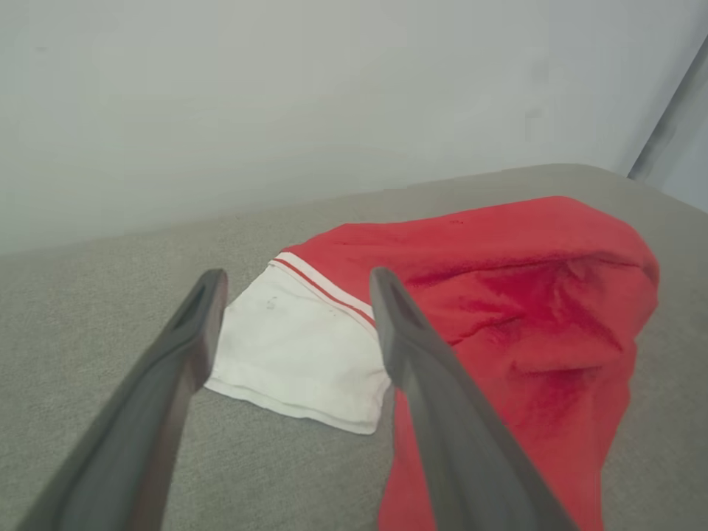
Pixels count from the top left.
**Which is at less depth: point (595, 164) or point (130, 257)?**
point (130, 257)

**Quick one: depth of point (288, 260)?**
around 0.311 m

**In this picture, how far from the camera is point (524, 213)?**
around 0.283 m

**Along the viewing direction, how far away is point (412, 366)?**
around 0.078 m

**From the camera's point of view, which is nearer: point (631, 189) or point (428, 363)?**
point (428, 363)

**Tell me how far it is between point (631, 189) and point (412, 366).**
around 0.621 m

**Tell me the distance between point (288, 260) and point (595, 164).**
around 0.988 m

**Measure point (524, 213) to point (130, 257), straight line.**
around 0.344 m

